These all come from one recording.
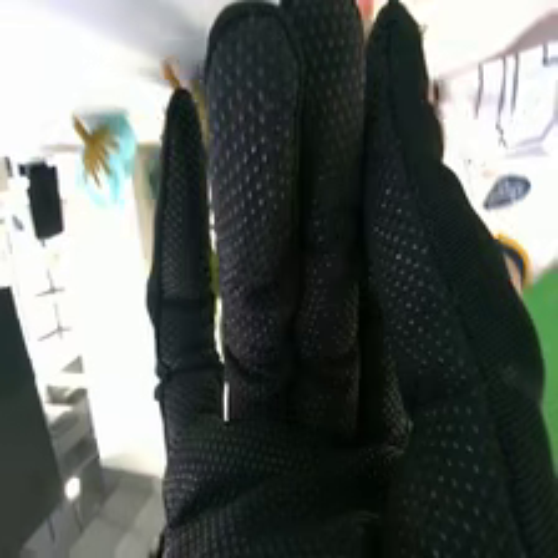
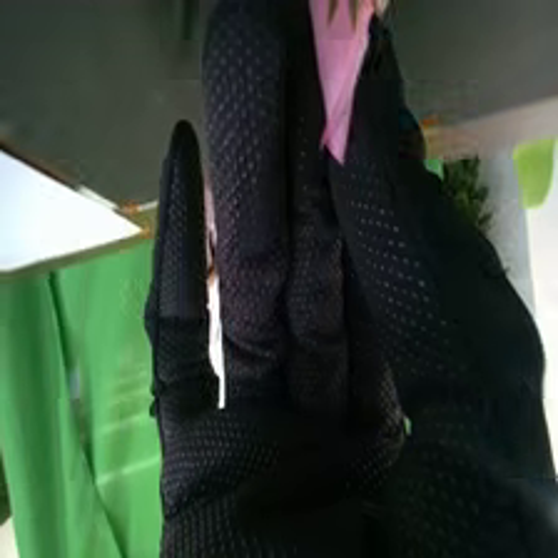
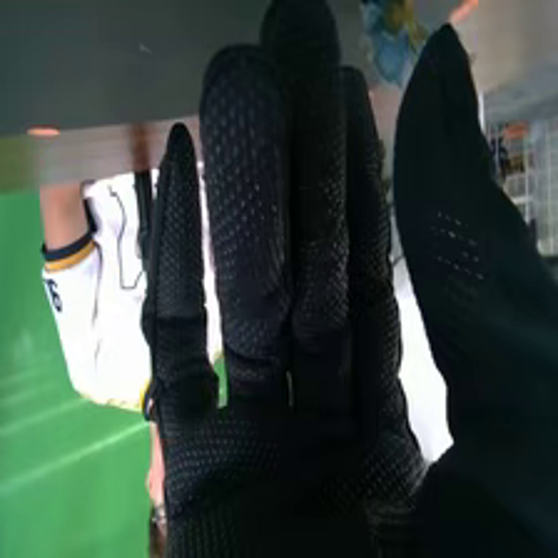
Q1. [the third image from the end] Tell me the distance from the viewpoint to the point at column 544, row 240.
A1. Roughly 2.1 ft

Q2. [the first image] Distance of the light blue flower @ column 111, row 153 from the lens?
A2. Roughly 0.5 ft

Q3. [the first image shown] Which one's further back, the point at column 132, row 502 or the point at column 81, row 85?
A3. The point at column 132, row 502

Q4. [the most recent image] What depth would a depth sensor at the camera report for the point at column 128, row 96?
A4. Roughly 0.6 ft

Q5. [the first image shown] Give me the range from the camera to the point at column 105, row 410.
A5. Roughly 8.8 ft

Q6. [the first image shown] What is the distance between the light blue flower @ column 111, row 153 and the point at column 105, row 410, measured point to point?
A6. Roughly 10.1 ft

